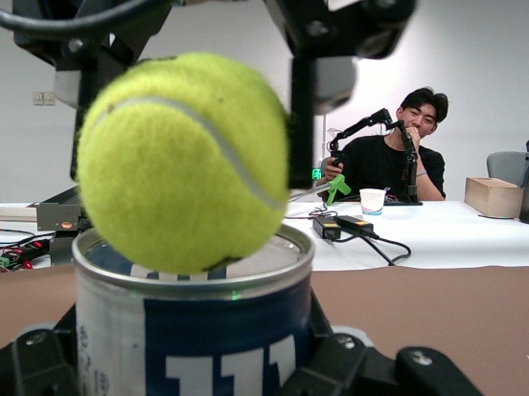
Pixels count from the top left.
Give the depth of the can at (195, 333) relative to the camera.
Roughly 8.7 centimeters
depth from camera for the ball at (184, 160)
Roughly 7.9 centimeters
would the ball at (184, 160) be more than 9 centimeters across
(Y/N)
N
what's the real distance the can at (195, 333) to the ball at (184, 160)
Roughly 4.2 centimeters
